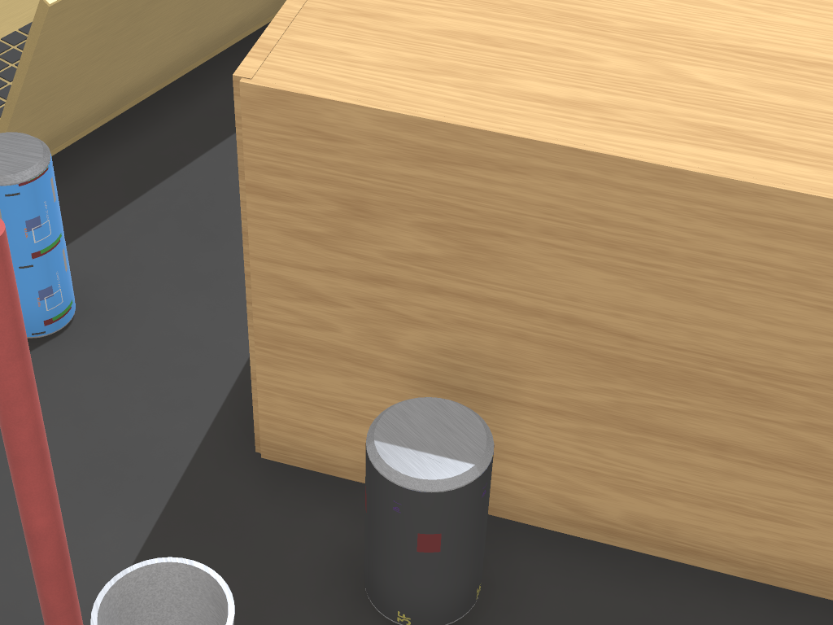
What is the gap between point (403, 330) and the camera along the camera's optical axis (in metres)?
0.816

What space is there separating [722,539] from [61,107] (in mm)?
560

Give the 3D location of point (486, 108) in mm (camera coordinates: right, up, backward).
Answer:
(34, 99, -728)

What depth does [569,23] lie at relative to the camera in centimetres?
79.0

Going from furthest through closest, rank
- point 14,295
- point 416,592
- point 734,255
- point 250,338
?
point 250,338, point 416,592, point 734,255, point 14,295

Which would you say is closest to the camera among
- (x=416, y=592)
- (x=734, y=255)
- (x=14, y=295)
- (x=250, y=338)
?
(x=14, y=295)

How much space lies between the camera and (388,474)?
0.756 meters

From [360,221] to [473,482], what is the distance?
14.6 centimetres

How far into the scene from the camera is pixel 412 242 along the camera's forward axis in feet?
2.540

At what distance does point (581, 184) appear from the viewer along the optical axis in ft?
2.359

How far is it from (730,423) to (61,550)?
0.348m

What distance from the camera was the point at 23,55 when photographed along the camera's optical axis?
0.974 m

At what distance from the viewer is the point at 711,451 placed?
0.807 metres

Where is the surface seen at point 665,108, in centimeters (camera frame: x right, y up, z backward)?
(12.2, 9.9, -73.3)

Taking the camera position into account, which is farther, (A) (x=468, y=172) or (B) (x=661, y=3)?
(B) (x=661, y=3)

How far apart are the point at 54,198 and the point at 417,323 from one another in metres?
0.273

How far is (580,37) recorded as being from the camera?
780 mm

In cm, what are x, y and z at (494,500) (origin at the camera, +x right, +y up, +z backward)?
(4.6, -11.1, -88.4)

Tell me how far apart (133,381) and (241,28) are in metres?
0.404

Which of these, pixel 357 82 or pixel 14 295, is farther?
pixel 357 82

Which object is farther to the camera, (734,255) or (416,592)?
(416,592)

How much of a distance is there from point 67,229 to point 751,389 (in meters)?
0.533

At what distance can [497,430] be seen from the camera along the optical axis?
84.5cm
